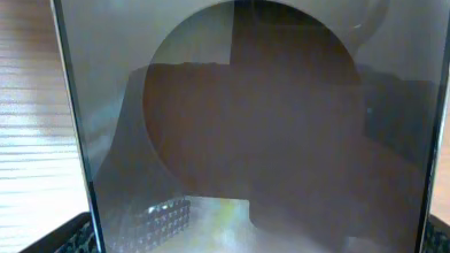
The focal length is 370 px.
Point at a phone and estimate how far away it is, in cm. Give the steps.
Position in the image: (258, 10)
Edge pixels: (71, 102), (445, 102)
Size in the image = 445 − 71 = 374 px
Physical size ≈ 7.9 cm
Distance from the camera = focal length × physical size ÷ size in the image = 370 × 7.9 ÷ 374 = 7.8 cm
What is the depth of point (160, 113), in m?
0.079
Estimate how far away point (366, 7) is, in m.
0.072
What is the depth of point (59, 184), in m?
0.143
